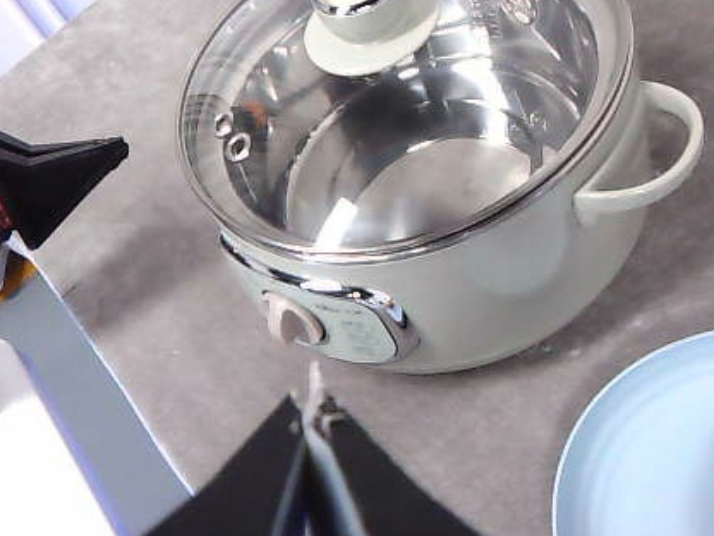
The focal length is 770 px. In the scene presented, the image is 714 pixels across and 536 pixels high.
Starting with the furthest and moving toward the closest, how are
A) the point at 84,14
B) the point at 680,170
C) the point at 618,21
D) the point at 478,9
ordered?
1. the point at 84,14
2. the point at 478,9
3. the point at 618,21
4. the point at 680,170

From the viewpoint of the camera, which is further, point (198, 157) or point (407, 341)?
point (198, 157)

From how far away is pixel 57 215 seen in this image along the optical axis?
18.67 inches

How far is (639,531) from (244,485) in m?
0.33

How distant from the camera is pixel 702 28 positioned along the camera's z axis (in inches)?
20.85

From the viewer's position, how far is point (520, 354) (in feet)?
1.46

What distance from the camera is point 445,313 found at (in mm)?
377

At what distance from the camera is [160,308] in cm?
55.0

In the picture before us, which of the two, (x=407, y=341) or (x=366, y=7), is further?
(x=407, y=341)

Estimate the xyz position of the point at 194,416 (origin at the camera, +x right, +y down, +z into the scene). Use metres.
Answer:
(-0.104, 0.096, 0.493)

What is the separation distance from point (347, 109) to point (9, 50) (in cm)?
111.3

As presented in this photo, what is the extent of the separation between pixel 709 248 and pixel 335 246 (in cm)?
22.3

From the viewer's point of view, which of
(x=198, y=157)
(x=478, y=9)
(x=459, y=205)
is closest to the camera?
(x=198, y=157)

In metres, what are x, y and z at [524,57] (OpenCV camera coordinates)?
(0.097, -0.122, 0.455)

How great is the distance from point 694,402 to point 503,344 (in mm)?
94

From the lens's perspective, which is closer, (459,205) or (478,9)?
(478,9)

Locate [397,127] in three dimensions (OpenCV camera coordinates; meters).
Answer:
(0.027, -0.093, 0.514)

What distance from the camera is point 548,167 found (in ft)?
1.14

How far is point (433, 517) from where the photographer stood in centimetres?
9.0

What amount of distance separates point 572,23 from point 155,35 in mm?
458

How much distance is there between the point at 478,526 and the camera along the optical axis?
404mm

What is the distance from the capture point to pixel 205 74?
437mm

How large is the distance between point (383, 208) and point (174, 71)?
0.30 m
